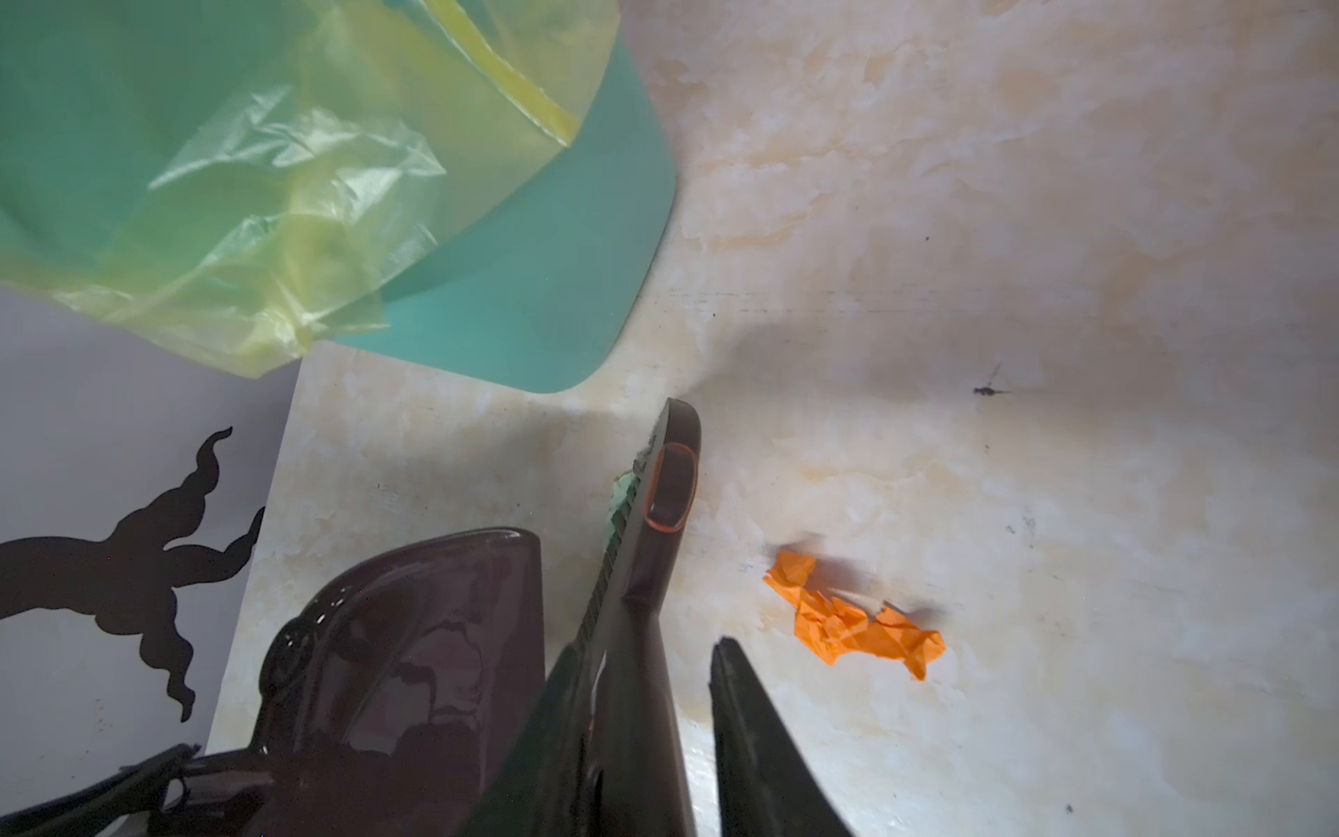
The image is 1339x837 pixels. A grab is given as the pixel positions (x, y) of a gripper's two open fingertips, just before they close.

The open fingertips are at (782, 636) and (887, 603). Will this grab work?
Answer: Yes

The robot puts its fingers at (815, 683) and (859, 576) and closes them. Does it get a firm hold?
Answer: Yes

